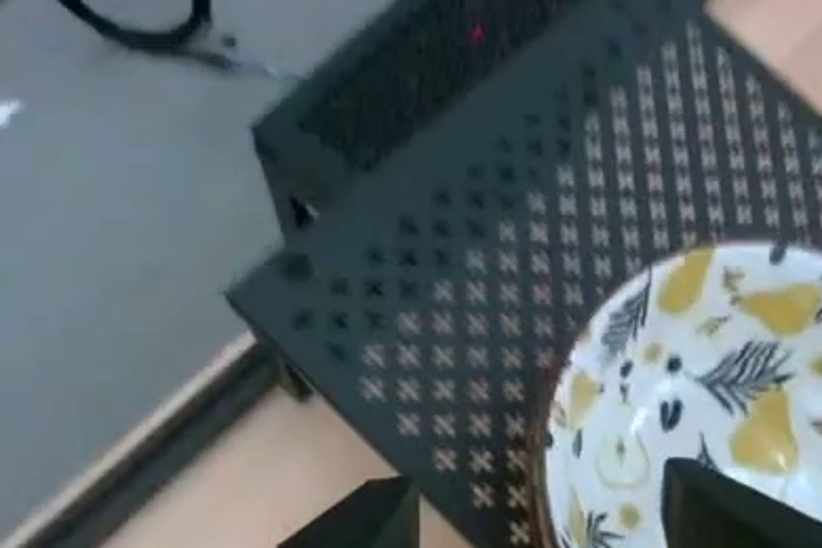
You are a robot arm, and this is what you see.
Left or right: which way must the jaws travel to line up with the cream floral mini bowl near [783, 424]? Use a full sentence. -> To grasp the cream floral mini bowl near [783, 424], the jaws have to slide right.
What's the approach distance from the fingertips to the cream floral mini bowl near [783, 424]? Use a full sentence. -> Measured along the approach axis, the fingertips are short of the cream floral mini bowl near [783, 424] by 0.106 metres.
